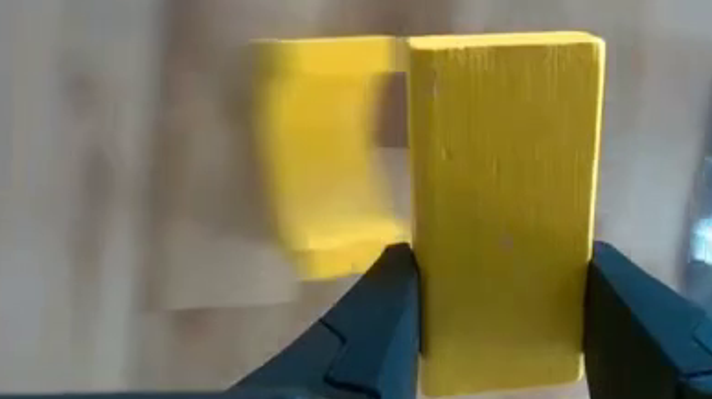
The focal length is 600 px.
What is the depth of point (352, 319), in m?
0.076
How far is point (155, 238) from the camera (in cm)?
16.2
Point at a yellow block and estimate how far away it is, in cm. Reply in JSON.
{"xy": [505, 87], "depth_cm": 8.9}
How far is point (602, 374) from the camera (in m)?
0.086
